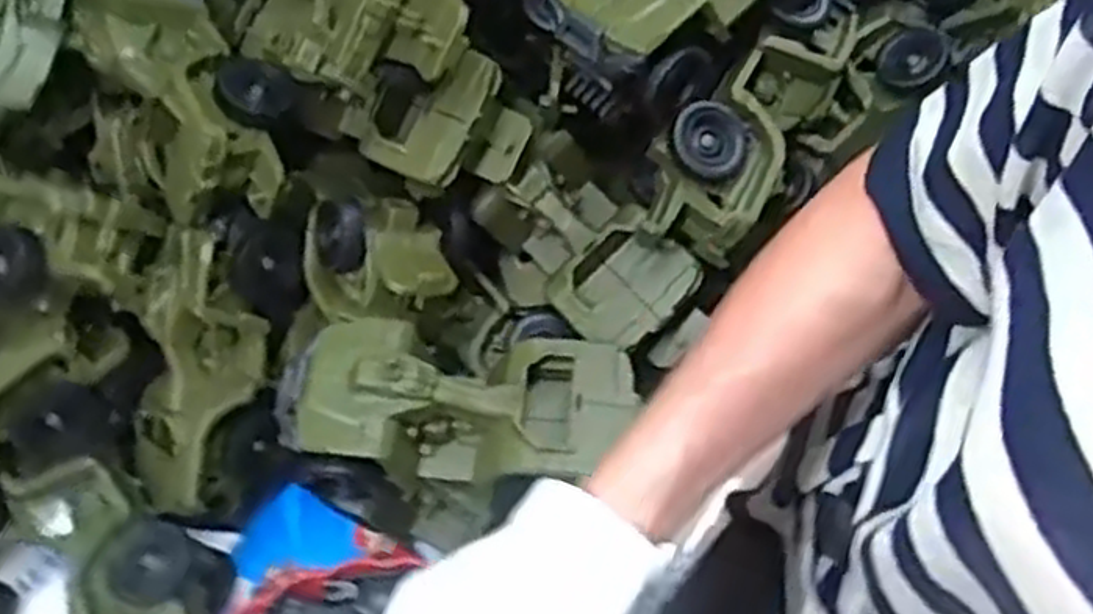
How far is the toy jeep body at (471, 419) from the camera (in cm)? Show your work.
Edges: (280, 384), (628, 421)
Physical size ≈ 18.8 cm
Apparent size = √((628 - 280)² + (421 - 384)²) = 350 px
Focal length ≈ 1020 px
Distance from the camera = focal length · physical size / apparent size = 1020 · 18.8 / 350 = 54.8 cm
